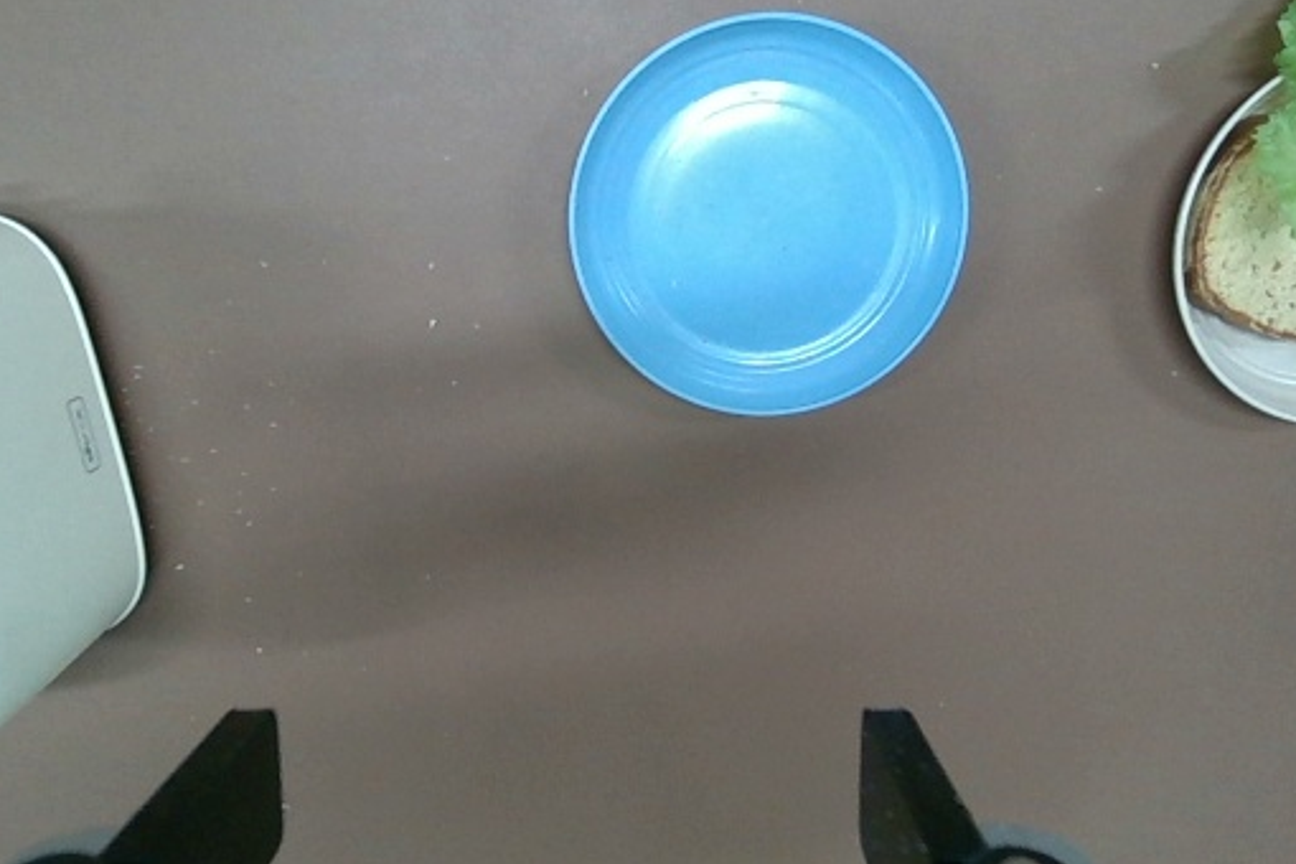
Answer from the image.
Before I do anything, I need to know how wide the blue plate seen at (771, 179) is. I need it in m. Just the number.
0.198

How far is the blue plate seen at (771, 179) from me, looking through this camera, in m? Just the number.
0.499

